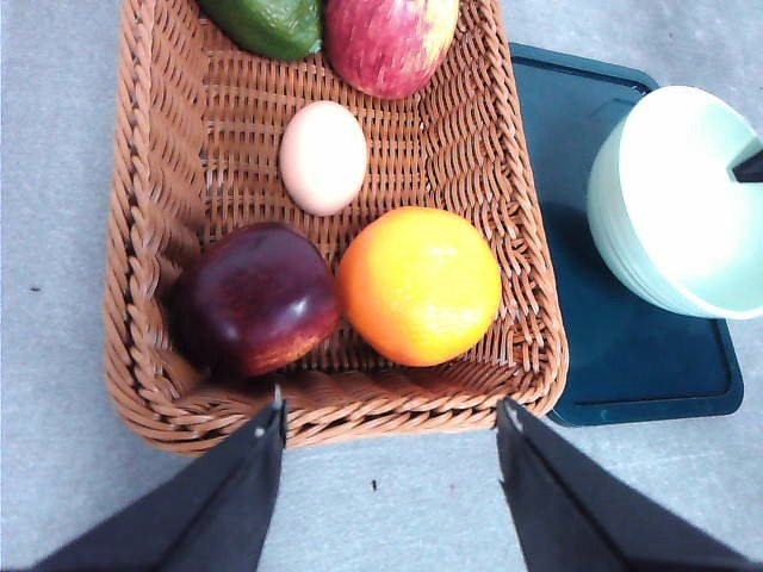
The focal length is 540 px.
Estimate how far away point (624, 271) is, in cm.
31.4
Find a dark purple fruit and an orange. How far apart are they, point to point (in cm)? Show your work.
Dark purple fruit: at (258, 300), depth ≈ 20.8 cm
Orange: at (420, 273), depth ≈ 23.8 cm
Gap across the image ≈ 6.5 cm
Depth gap = 23.8 - 20.8 = 3.0 cm
Total distance = sqrt(gap across the image^2 + depth gap^2) = sqrt(6.5^2 + 3.0^2) = 7.2 cm
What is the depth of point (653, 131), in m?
0.352
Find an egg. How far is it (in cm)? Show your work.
Location: (324, 155)
Edge pixels: (323, 101), (323, 215)
Span in the image = 215 - 101 = 114 px
Actual span ≈ 5.7 cm
Distance from the camera = focal length * actual span / span in the image = 540 * 5.7 / 114 = 27.0 cm
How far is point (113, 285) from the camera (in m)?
0.198
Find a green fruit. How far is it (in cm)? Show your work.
Location: (274, 29)
Edge pixels: (222, 29), (320, 29)
Span in the image = 320 - 222 = 98 px
Actual span ≈ 5.4 cm
Distance from the camera = focal length * actual span / span in the image = 540 * 5.4 / 98 = 29.8 cm
